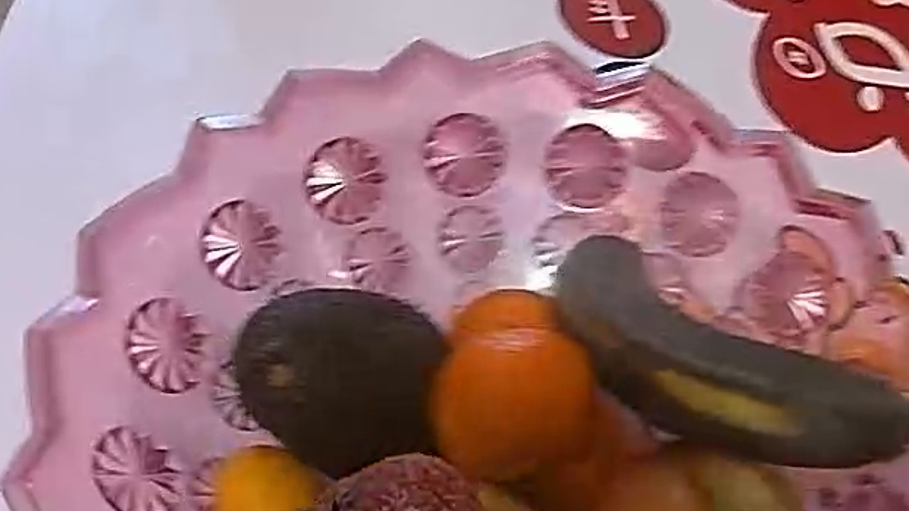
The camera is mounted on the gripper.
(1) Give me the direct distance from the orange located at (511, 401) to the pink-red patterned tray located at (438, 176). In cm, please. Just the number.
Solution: 11.4
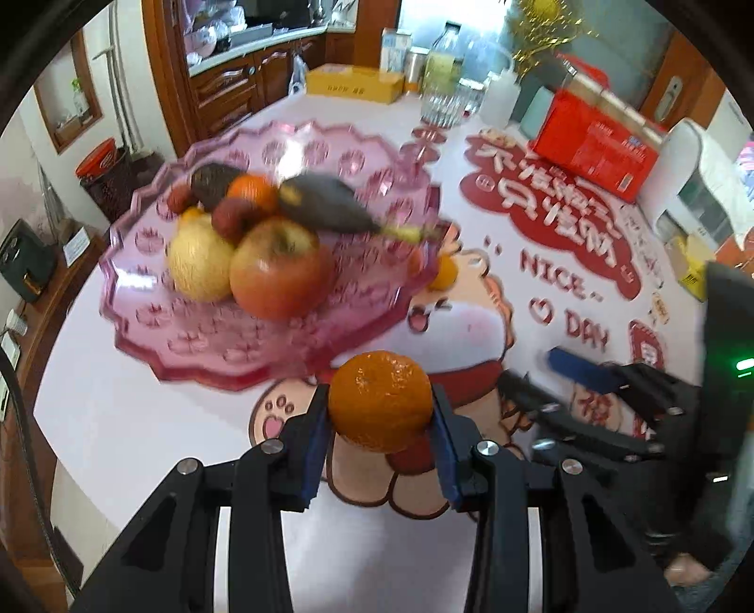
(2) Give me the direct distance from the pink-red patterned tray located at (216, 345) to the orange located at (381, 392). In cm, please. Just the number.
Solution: 12.1
